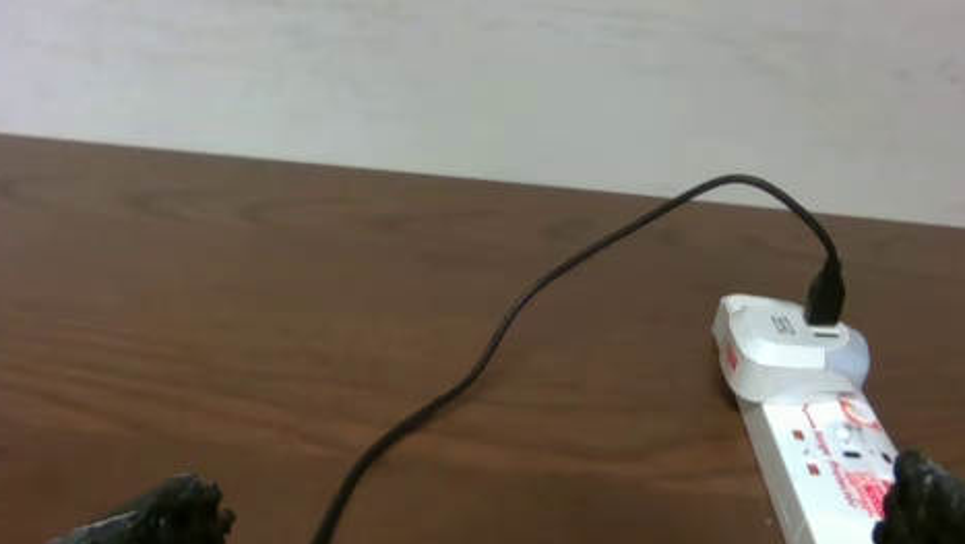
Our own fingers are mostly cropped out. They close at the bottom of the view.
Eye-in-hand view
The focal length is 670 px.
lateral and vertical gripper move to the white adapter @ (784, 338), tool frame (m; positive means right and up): [0.12, -0.09]
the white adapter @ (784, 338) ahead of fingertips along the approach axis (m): 0.22
